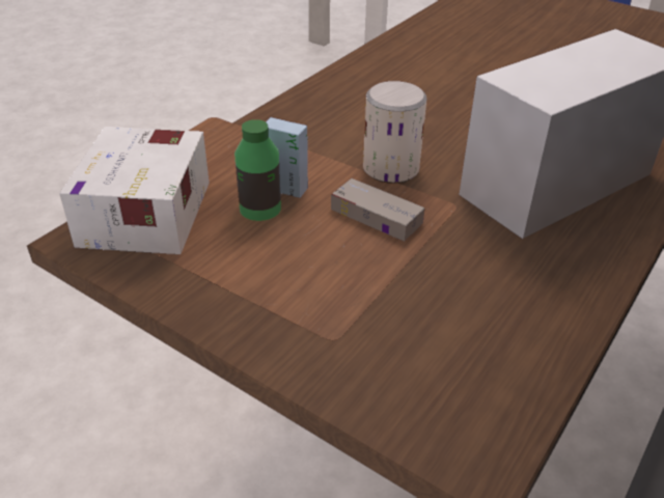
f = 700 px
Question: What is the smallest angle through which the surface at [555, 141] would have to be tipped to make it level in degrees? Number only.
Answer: 90

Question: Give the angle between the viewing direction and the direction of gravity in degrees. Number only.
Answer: 51

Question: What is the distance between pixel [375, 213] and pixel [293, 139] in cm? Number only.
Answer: 13.0

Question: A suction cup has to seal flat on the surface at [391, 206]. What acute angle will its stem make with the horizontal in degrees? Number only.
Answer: 90

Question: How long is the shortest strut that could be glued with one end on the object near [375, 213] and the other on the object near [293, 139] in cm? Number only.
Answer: 4.5

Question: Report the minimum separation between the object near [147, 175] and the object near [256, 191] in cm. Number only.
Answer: 4.9

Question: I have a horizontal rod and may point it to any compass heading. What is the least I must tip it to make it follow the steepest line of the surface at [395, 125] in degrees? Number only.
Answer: 90

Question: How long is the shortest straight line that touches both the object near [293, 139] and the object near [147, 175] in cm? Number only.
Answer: 7.3

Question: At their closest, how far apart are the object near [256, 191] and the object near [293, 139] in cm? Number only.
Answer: 1.3

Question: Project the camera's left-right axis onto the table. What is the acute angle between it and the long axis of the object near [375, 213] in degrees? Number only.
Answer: 36

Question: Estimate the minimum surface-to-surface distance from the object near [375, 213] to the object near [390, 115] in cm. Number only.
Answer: 4.1

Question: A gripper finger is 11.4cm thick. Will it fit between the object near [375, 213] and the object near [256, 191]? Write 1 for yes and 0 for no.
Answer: 0

